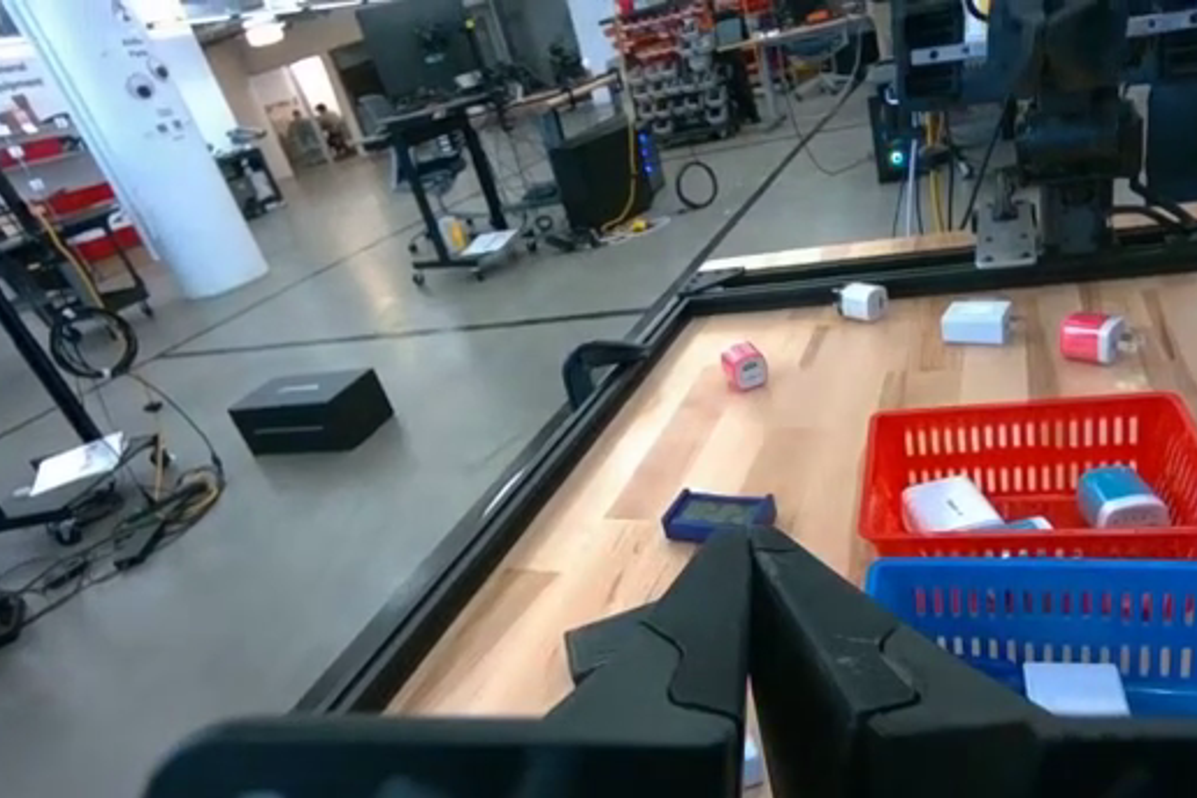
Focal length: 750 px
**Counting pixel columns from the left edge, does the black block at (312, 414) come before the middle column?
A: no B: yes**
B

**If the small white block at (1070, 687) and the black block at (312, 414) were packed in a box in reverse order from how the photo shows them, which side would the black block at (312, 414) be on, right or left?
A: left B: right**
B

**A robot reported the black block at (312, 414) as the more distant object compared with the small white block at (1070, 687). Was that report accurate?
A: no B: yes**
B

